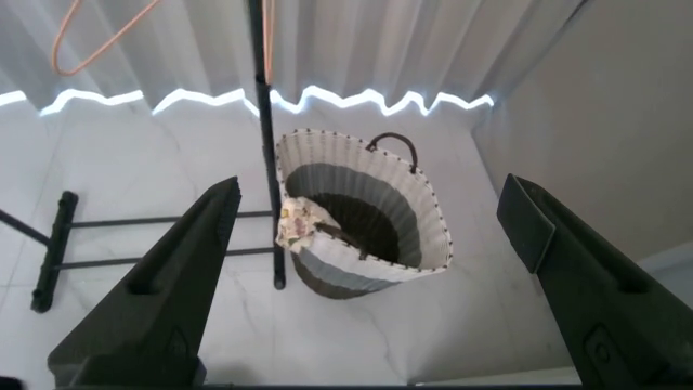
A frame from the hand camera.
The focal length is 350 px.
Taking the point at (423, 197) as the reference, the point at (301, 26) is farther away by 0.8 ft.
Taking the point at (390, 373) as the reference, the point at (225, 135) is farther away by 1.1 ft.
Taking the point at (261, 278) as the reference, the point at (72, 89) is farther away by 0.7 ft.
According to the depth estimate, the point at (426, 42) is 4.4 ft from the camera.
